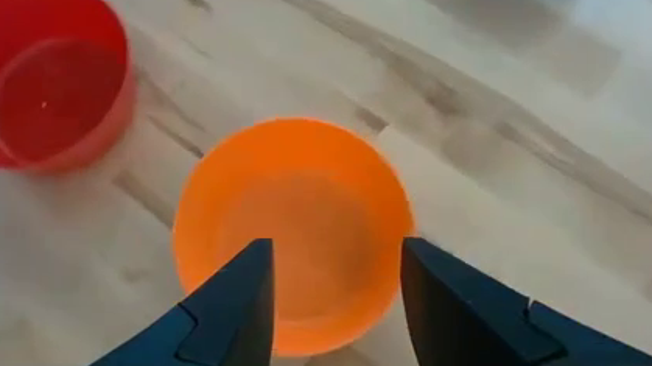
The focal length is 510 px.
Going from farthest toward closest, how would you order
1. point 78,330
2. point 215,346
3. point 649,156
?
point 649,156, point 78,330, point 215,346

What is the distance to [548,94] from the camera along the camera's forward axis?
32.5 cm

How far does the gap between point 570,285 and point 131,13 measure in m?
0.323

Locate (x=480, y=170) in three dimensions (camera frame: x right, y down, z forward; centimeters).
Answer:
(9.2, -0.8, 31.0)

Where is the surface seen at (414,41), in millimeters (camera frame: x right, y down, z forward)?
(58, -93, 334)

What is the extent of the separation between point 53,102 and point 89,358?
15.9 centimetres

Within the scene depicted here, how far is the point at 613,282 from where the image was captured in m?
0.293

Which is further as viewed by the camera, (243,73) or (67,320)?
(243,73)

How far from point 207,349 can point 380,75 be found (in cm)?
28.4

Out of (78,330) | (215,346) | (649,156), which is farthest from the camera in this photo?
(649,156)

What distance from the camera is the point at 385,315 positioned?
285 millimetres

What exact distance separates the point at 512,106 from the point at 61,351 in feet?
0.993

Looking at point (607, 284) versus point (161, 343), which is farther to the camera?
point (607, 284)

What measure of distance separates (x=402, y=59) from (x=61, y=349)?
26.7cm

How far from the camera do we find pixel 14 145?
303mm

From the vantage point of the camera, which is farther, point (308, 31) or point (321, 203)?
point (308, 31)

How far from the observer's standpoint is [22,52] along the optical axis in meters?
0.317

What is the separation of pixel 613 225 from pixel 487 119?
0.311ft

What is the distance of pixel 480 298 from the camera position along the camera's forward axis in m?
0.079

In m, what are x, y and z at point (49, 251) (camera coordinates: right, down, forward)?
(-0.162, 0.040, 0.289)

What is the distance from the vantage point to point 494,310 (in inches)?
2.96

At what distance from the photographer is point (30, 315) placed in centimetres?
27.9

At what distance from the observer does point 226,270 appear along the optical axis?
0.285ft
